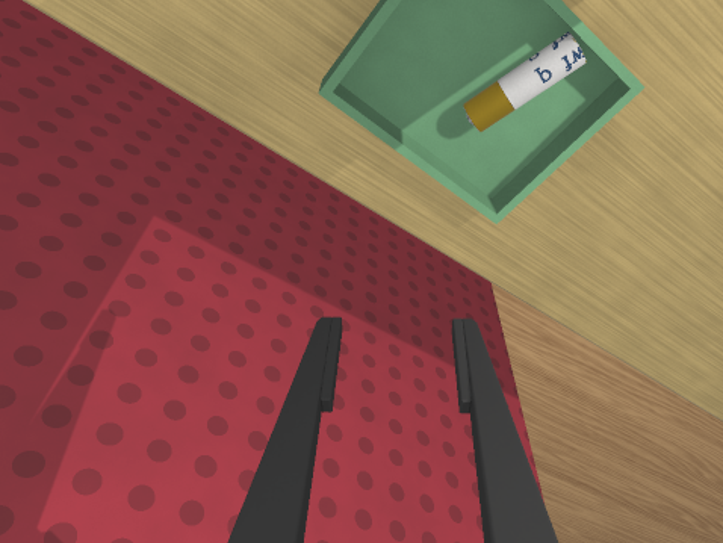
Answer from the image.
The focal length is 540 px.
- From where this photo was taken, how far away is the tray @ x=466, y=55 (m)?
- 0.217 m
- I want to know how far the battery @ x=525, y=82 is from the camera. Measure in m.
- 0.209 m
- what is distance of point x=23, y=23 to the camera
Measure in m.
- 0.550 m
- Give the depth of point x=286, y=286 relative to the camera. Measure in m.
- 0.515 m
- Checking: how far is point x=654, y=247 from my camera right now (m)?
- 0.276 m
- Which is closer: point x=291, y=508, point x=560, y=65?
- point x=291, y=508
- distance camera point x=522, y=360
Measure in m.
- 1.249 m
- Where along the depth axis is point x=294, y=59, counting from the camera (m)?
- 0.225 m
